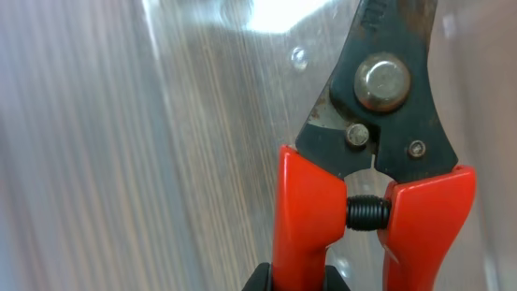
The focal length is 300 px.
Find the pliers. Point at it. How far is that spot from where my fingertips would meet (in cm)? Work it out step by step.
Where the fingertips would meet: at (295, 278), depth ≈ 9.5 cm
Pliers: at (372, 120), depth ≈ 7.5 cm
Forward = object depth - fingertip depth = 7.5 - 9.5 = -2.0 cm
Right of the fingertips ≈ 1.9 cm
Down from the fingertips ≈ -4.7 cm
Straight-line distance = √(forward² + right² + down²) = √((-2.0)² + 1.9² + (-4.7)²) = 5.4 cm
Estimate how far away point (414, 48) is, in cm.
7.2
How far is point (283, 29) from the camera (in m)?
0.163
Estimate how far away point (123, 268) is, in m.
0.179
